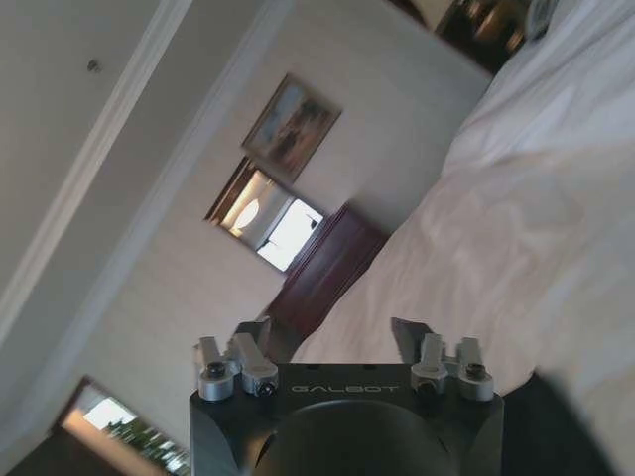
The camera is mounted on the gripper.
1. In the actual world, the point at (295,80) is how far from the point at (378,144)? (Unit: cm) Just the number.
94
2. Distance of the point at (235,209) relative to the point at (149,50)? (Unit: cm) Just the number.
152
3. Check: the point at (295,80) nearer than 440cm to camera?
yes
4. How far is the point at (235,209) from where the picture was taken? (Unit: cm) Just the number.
370
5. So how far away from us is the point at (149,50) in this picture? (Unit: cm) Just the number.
260
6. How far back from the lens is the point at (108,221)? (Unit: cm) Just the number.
337
